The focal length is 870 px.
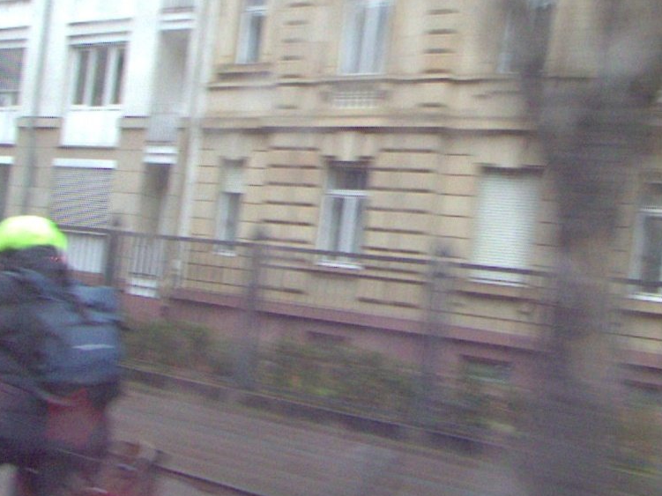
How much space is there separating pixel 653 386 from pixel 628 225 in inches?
404

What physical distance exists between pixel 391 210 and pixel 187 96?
615cm

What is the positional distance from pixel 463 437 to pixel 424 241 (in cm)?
728

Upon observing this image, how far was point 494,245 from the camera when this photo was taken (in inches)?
615

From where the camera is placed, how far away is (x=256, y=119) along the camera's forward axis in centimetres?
1874

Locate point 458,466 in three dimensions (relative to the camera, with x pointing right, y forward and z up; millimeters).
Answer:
(1263, 8391, -2065)

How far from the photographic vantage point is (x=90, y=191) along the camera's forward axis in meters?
21.4

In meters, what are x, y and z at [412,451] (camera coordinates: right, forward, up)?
(0.86, 8.98, -2.06)

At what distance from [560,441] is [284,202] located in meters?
14.0

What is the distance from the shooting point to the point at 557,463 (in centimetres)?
412

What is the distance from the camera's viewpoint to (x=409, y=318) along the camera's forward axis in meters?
16.0

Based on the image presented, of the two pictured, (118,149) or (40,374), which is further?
(118,149)

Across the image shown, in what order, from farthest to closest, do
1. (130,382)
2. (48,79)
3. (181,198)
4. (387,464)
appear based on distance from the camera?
(48,79)
(181,198)
(387,464)
(130,382)

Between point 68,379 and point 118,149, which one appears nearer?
point 68,379

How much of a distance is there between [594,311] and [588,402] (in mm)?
424

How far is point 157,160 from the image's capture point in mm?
20319

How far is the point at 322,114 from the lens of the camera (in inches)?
690

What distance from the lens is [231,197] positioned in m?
19.6

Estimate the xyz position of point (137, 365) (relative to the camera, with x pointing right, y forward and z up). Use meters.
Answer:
(-0.62, 2.83, -0.37)

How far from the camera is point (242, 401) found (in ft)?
34.4

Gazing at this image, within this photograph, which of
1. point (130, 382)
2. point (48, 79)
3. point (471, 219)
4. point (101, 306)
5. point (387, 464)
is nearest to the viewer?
point (130, 382)

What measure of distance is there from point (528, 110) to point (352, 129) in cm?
1291

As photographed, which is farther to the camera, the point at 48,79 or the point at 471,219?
the point at 48,79
